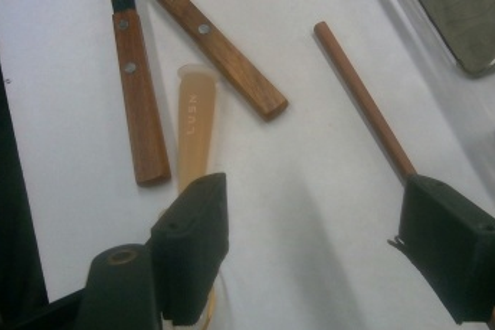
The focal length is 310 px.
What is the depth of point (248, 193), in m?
0.158
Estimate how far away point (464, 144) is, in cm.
17.3
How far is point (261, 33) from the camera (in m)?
0.184
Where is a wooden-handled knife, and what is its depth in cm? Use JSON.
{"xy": [150, 154], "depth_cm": 14.9}
